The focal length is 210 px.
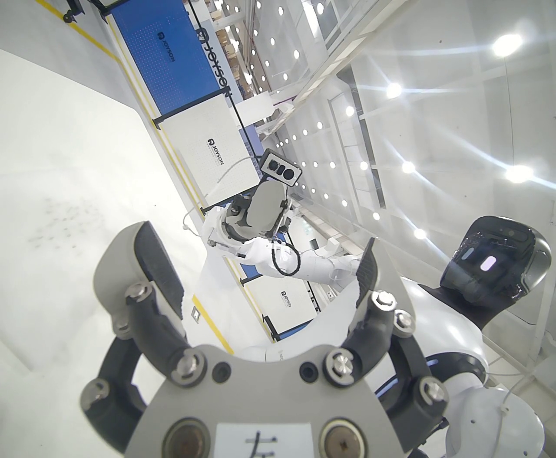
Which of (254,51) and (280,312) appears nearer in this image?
(280,312)

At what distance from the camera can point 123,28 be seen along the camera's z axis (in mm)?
2414

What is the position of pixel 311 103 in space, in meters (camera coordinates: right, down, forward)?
(1.494, -4.557, 7.404)

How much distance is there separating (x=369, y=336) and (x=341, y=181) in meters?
8.682

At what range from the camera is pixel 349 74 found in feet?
20.909

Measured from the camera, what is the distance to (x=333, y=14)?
16.825 feet

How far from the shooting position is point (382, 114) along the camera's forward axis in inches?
247.01

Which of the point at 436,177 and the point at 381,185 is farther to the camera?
the point at 381,185

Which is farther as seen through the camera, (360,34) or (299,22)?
(299,22)

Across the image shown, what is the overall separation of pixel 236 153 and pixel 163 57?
1.521 m

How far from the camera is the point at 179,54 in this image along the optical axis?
2606 millimetres

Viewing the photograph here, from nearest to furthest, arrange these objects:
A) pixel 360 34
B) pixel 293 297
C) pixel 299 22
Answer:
pixel 293 297, pixel 360 34, pixel 299 22

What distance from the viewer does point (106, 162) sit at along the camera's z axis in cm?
43.6

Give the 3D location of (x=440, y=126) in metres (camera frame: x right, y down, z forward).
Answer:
(4.724, -2.863, 5.492)

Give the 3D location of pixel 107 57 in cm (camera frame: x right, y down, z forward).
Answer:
(-179.5, -189.8, 209.6)

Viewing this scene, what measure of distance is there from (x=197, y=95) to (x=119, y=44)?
1150 mm

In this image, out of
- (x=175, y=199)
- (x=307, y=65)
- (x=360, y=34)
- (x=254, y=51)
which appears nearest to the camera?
(x=175, y=199)

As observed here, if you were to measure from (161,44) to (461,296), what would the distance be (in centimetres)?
379.2

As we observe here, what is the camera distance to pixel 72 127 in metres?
0.365

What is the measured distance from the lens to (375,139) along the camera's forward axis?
6.669m

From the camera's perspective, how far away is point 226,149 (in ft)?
10.147

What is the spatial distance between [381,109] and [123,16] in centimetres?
657.8

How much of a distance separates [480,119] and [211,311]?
7.760m
